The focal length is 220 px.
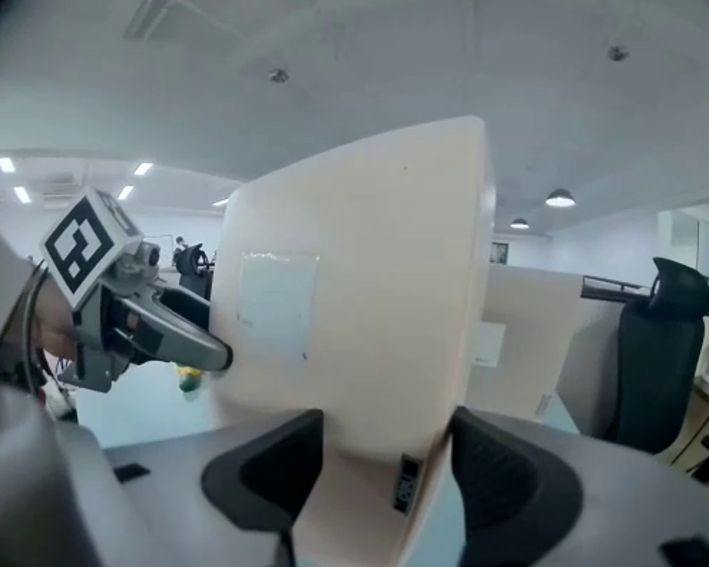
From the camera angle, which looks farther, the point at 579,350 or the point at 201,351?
the point at 579,350

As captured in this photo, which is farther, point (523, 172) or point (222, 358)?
point (523, 172)

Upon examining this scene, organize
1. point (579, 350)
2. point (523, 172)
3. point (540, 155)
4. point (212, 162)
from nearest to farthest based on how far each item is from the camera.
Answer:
point (579, 350) < point (212, 162) < point (540, 155) < point (523, 172)

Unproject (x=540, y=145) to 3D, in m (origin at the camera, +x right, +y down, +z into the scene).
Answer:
(3.370, -2.743, 2.797)

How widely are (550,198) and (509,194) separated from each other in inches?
92.55

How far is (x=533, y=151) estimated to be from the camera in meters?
3.023

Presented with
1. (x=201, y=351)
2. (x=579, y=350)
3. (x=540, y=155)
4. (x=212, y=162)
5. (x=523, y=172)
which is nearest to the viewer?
(x=201, y=351)

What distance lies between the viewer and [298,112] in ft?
9.785

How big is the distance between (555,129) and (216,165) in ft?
17.035

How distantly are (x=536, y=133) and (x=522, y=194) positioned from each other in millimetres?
2366

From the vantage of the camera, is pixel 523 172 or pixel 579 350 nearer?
pixel 579 350

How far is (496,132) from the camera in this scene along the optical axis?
9.756 feet

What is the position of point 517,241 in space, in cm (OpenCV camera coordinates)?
(574.9, -163.4, 633.4)

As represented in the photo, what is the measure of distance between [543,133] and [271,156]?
180.57 inches

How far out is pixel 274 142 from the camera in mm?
2959

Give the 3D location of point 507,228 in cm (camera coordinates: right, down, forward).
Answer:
(505.3, -196.3, 604.8)

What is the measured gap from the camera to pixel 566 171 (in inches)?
118.90

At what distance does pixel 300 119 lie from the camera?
3.068 meters

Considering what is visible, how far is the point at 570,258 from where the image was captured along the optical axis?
4.239 meters

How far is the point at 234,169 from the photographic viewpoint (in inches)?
105.10

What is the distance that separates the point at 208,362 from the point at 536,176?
20.075ft

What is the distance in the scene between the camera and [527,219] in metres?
5.415

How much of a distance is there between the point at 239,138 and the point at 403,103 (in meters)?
2.466
